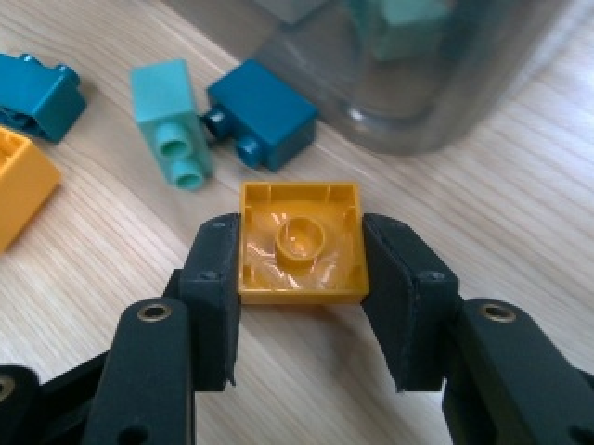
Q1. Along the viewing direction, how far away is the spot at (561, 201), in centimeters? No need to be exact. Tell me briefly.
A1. The distance between the lens and the spot at (561, 201) is 13 cm.

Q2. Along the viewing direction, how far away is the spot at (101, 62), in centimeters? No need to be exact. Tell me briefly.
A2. The distance between the lens and the spot at (101, 62) is 15 cm.

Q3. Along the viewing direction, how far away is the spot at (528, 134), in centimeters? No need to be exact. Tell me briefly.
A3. The distance between the lens and the spot at (528, 134) is 14 cm.

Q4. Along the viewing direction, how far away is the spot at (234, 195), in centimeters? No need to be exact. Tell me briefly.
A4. The distance between the lens and the spot at (234, 195) is 13 cm.

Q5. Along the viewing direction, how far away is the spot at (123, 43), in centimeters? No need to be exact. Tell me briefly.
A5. The distance between the lens and the spot at (123, 43) is 16 cm.

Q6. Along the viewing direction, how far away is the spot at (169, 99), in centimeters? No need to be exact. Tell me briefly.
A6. The distance between the lens and the spot at (169, 99) is 10 cm.

